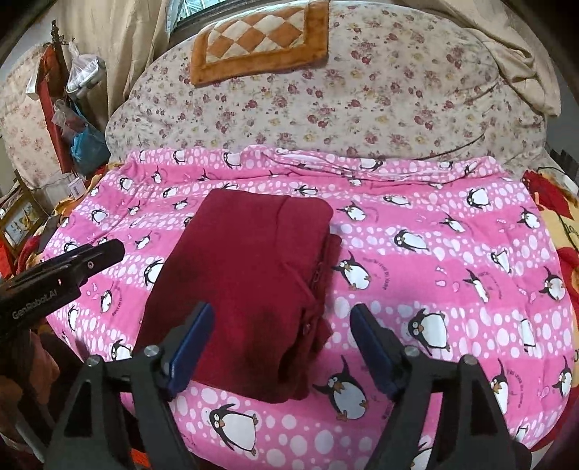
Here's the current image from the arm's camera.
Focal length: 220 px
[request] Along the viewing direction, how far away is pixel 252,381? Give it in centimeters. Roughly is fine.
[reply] approximately 13 centimeters
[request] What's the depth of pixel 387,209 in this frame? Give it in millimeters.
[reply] approximately 351 millimeters
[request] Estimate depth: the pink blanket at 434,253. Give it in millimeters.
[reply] approximately 247 millimeters
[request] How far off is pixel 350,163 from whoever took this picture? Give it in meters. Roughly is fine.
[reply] approximately 0.43 meters
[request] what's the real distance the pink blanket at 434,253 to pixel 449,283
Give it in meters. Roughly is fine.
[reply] approximately 0.05 meters
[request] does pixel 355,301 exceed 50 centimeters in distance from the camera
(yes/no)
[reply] no
